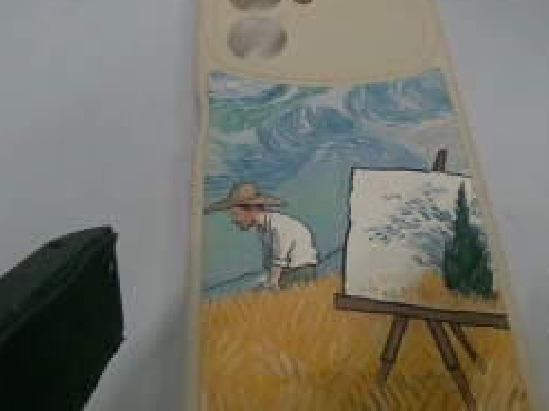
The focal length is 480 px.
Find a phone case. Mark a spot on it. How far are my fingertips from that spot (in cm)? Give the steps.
Where the fingertips would meet: pixel (330, 247), depth ~ 11.4 cm
Phone case: pixel (358, 378), depth ~ 10.9 cm
Ahead = object depth - fingertip depth = 10.9 - 11.4 = -0.5 cm
Right of the fingertips ~ 0.6 cm
Down from the fingertips ~ 2.9 cm
Total distance = sqrt(ahead**2 + right**2 + down**2) = sqrt((-0.5)**2 + 0.6**2 + 2.9**2) = 3.0 cm
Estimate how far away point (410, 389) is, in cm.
10.8
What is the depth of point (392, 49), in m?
0.16
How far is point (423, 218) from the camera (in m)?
0.13
